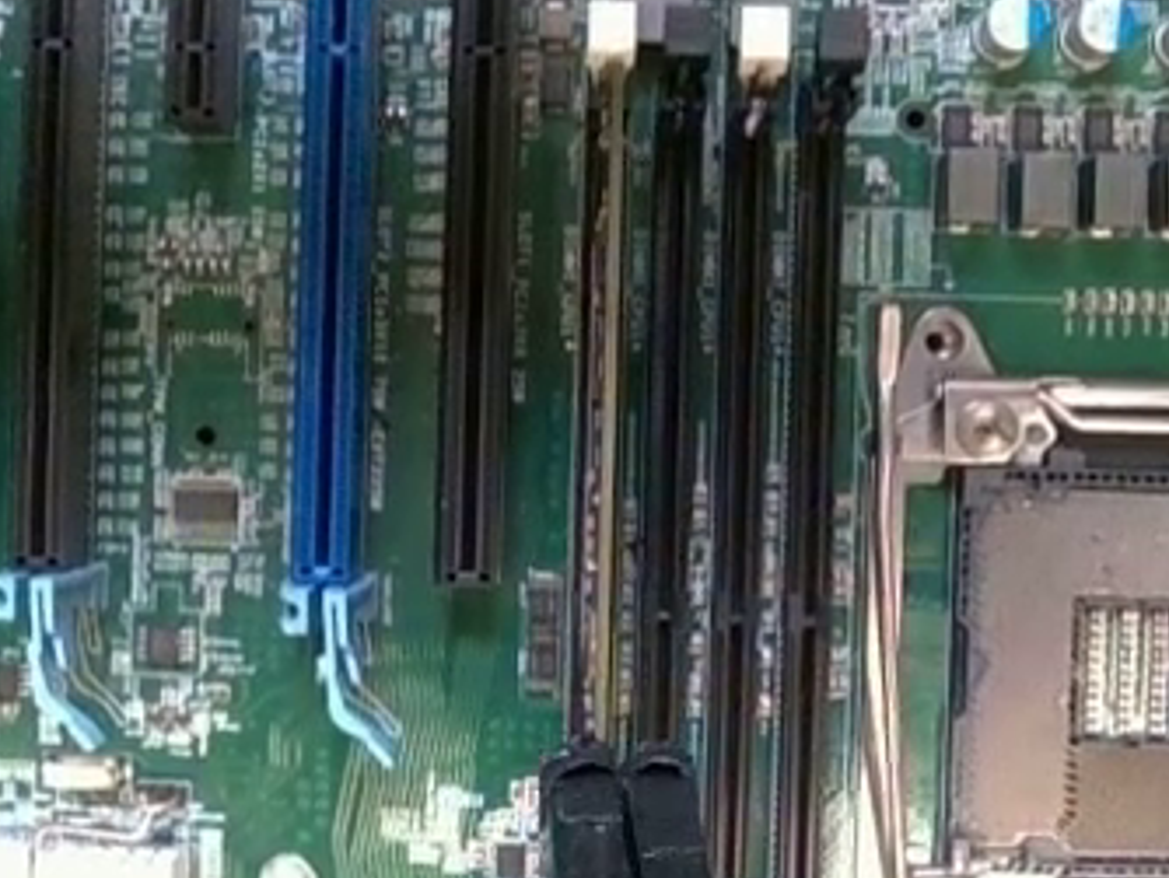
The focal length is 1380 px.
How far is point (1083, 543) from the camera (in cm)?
19.8
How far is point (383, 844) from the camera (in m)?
0.203
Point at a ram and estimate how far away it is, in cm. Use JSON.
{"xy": [607, 435], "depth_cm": 19.9}
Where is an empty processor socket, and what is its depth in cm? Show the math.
Pixel: (1132, 645)
Edge pixels: (1122, 870), (1136, 482)
Apparent size = sqrt((1136 - 1122)^2 + (870 - 482)^2) = 388 px
Physical size ≈ 5.6 cm
Depth = focal length * physical size / apparent size = 1380 * 5.6 / 388 = 19.9 cm
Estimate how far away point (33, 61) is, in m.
0.196
